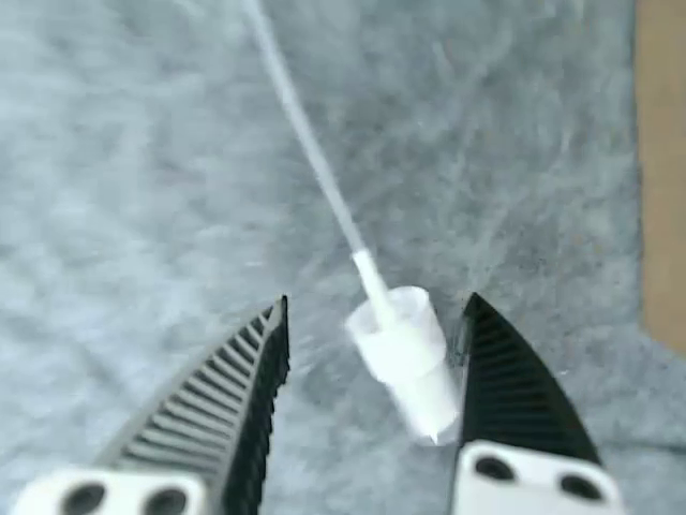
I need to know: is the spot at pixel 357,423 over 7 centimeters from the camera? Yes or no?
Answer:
yes
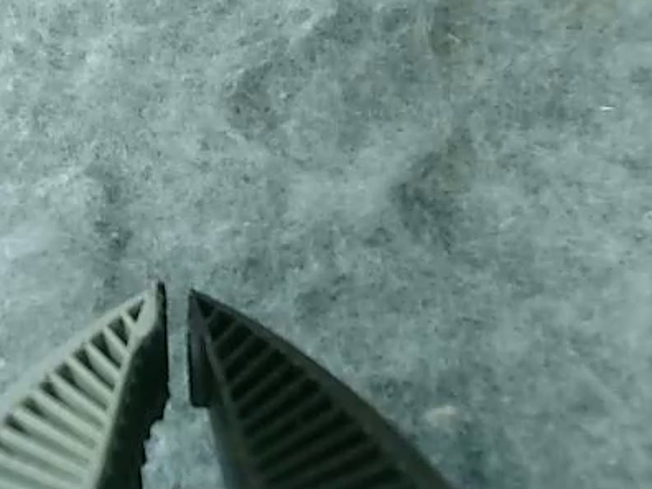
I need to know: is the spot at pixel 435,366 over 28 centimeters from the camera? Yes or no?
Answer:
no
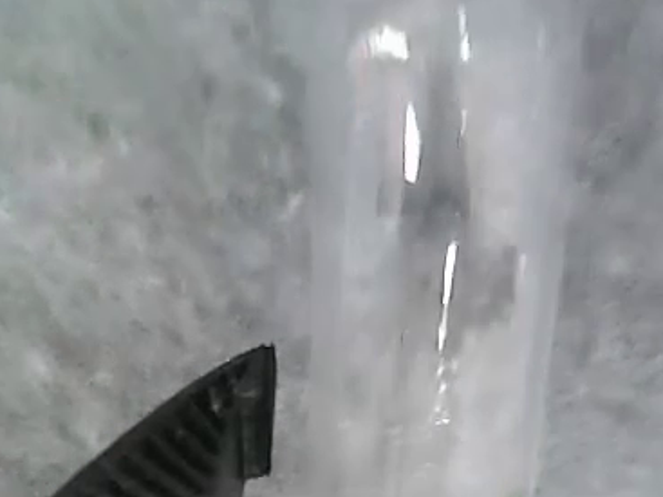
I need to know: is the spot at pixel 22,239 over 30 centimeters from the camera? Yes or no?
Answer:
no
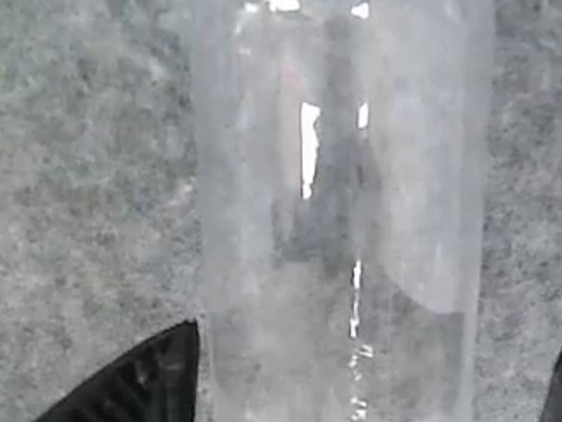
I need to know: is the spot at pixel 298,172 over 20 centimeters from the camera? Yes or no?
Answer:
no
